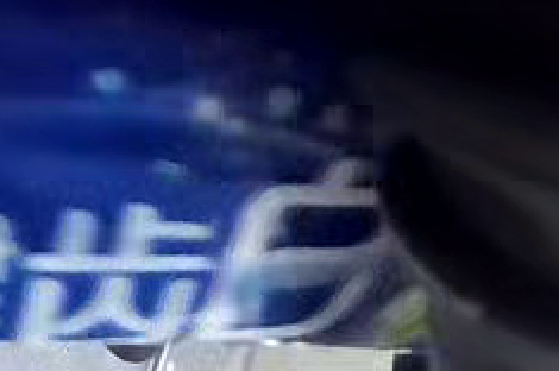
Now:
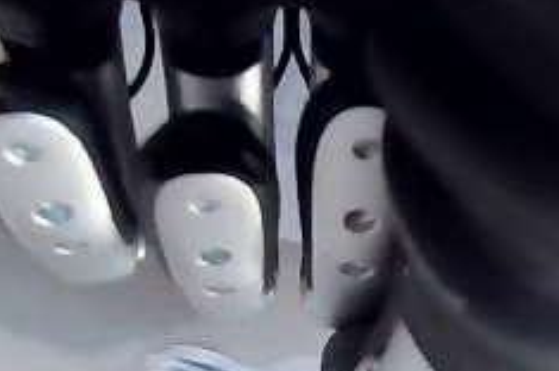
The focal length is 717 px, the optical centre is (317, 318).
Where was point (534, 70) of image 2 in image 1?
on the gripper
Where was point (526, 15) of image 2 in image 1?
on the gripper
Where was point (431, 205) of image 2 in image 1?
on the gripper
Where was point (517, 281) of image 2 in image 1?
on the gripper
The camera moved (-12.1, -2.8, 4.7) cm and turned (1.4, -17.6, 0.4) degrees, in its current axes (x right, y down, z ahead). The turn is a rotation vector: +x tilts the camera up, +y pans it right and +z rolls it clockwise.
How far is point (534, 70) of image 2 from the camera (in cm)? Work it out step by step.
Same point in image 1: it moves with the camera, so can't triangulate
Depth ~ 5.9 cm
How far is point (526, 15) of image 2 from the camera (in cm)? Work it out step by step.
Same point in image 1: it moves with the camera, so can't triangulate
Depth ~ 5.6 cm
